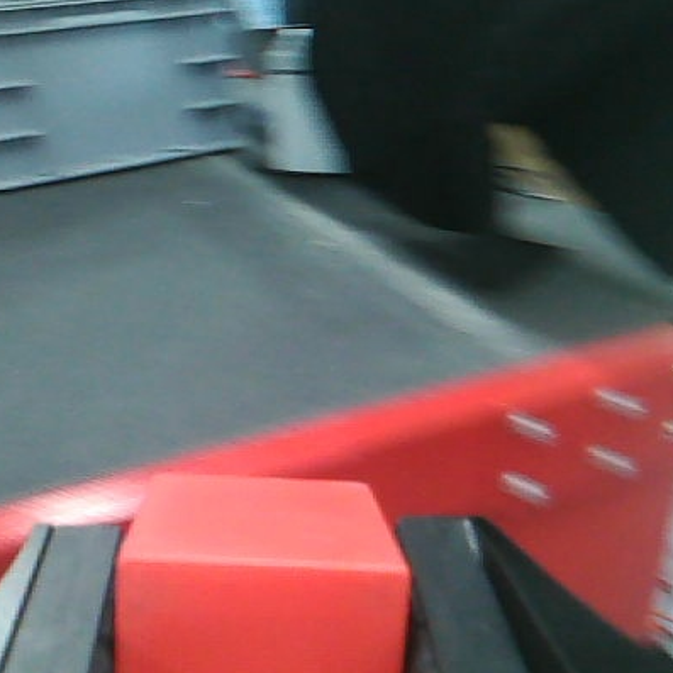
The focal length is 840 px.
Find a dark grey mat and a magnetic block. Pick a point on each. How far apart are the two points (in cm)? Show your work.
Dark grey mat: pixel (48, 344), depth: about 76.6 cm
Magnetic block: pixel (265, 589), depth: about 9.3 cm
Difference across the image: about 18.7 cm
Depth difference = 76.6 - 9.3 = 67.3 cm
Straight-line distance = sqrt(difference across the image^2 + depth difference^2) = sqrt(18.7^2 + 67.3^2) = 69.8 cm
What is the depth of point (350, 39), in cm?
93.3
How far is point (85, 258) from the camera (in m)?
0.943
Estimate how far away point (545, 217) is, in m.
0.991
